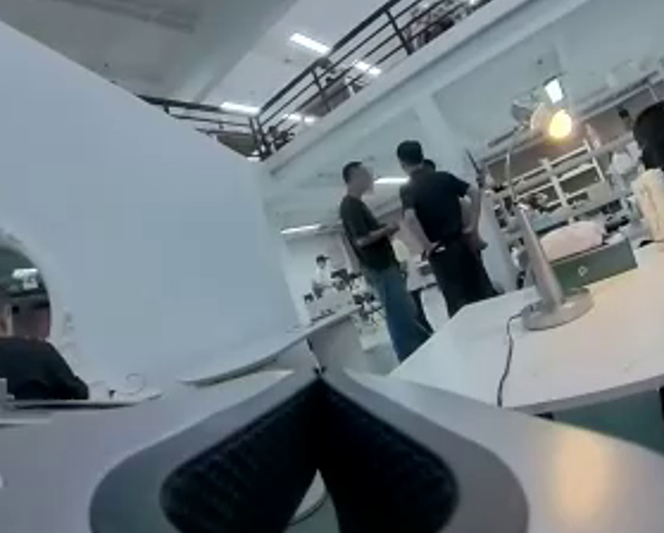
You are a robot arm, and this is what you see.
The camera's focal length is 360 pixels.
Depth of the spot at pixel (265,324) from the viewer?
2.31 metres
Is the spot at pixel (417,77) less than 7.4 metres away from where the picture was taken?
yes
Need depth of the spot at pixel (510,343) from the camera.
0.64 metres
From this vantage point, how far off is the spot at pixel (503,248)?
3.06 metres
